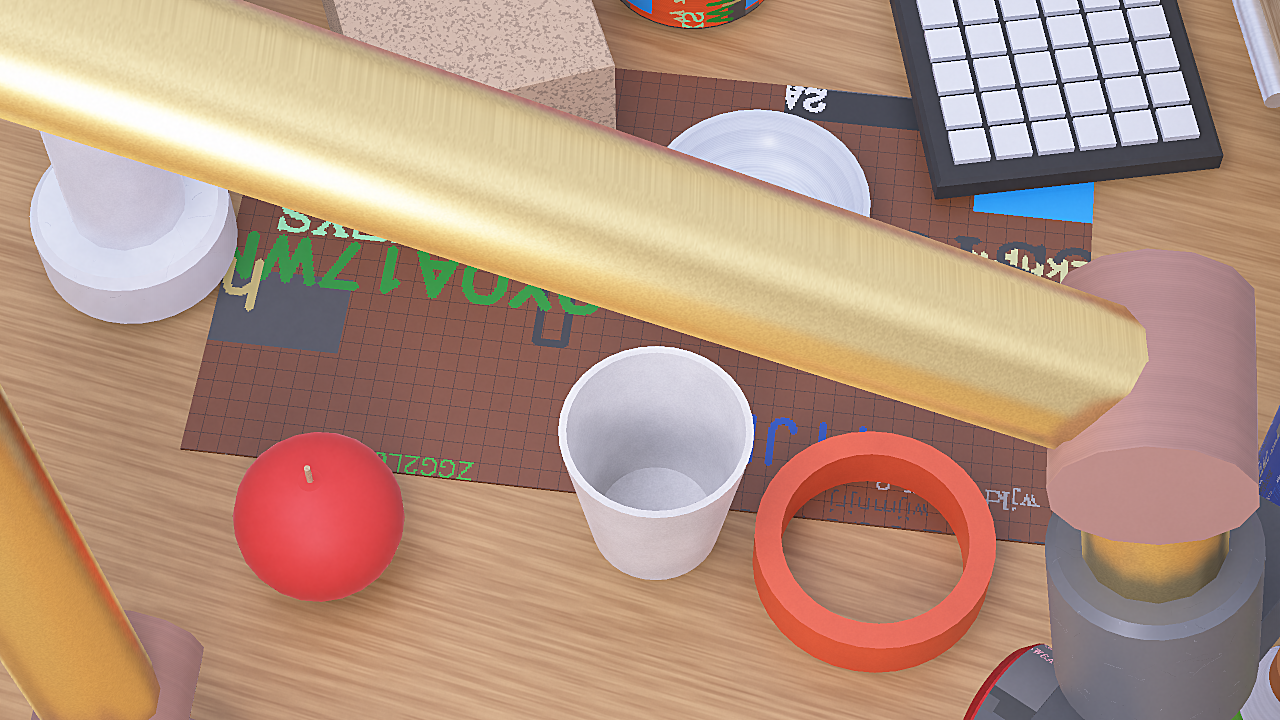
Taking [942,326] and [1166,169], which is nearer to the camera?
[942,326]

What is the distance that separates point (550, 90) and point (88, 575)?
1.205 ft

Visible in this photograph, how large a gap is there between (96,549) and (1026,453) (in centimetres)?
39.0

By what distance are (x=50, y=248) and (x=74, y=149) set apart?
0.077m

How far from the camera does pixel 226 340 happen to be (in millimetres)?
1084

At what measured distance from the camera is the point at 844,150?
3.624ft

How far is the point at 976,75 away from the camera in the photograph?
1.136 metres

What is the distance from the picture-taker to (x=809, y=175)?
43.95 inches

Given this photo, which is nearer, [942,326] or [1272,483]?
[942,326]

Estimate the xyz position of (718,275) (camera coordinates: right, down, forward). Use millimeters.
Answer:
(18, -20, 581)

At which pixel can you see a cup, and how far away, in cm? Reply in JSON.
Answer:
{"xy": [655, 456], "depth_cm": 104.1}

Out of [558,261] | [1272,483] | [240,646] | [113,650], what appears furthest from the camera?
[240,646]

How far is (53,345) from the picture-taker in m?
1.084

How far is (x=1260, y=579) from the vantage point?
0.701m

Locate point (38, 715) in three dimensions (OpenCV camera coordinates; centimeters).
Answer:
(-20.2, 11.9, 84.0)

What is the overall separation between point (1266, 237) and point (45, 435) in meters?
0.540

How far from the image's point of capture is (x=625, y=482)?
1.044 metres

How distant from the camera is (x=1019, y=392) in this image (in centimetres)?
61.7
